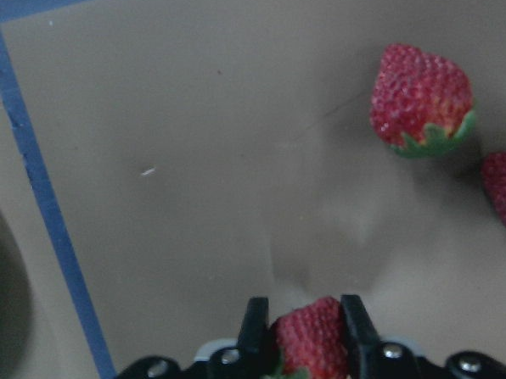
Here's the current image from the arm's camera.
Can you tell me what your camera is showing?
Your view shows a dim, pale surface edged with blue strips, with red strawberries on it and one between the dark fingers of a gripper.
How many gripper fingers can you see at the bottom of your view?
Two gripper fingers are visible at the bottom.
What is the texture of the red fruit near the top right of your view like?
Its surface is dotted all over with small, seed-like specks.
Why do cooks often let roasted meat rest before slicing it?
Resting helps the meat keep more of its juices when it is cut.
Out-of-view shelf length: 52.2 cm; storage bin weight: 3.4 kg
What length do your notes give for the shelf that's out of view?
52.2 cm
